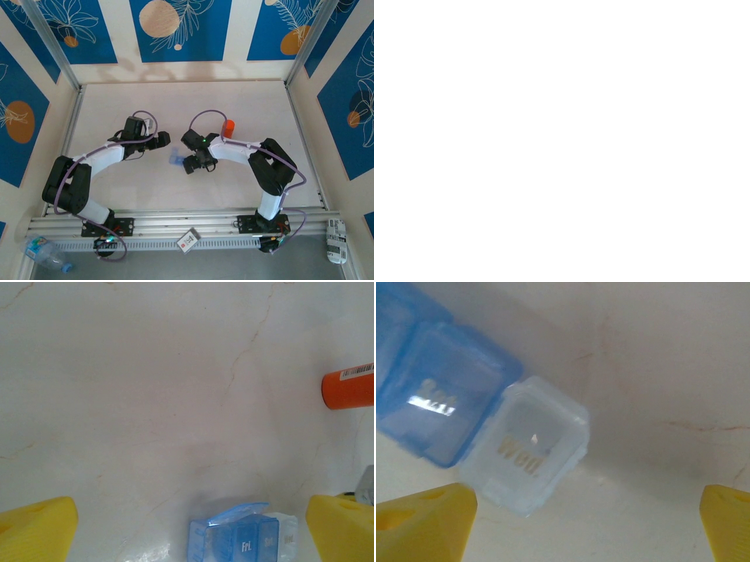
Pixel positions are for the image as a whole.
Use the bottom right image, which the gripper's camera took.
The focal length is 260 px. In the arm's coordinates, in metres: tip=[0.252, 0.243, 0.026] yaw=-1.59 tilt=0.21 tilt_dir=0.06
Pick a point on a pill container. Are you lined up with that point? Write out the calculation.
Pill container: pixel (474, 411)
Spot straight below the gripper: (588, 481)
Error right in the image ≈ -0.040 m
Error up in the image ≈ 0.031 m
Image right, in the arm's axes = (cos(yaw), sin(yaw)) = (cos(-1.59), sin(-1.59)) = (-0.019, -1.000)
Image up, in the arm's axes = (-sin(yaw), cos(yaw)) = (1.000, -0.019)
Move = error right × image right + error up × image up = -0.040 × (-0.019, -1.000) + 0.031 × (1.000, -0.019) = (0.032, 0.039) m
New position = tip + move = (0.252, 0.243) + (0.032, 0.039) = (0.284, 0.282) m
Distance to move = √(0.032² + 0.039²) = 0.050 m
Lined up (within 0.02 m)? 0.050 ≥ 0.02, so no
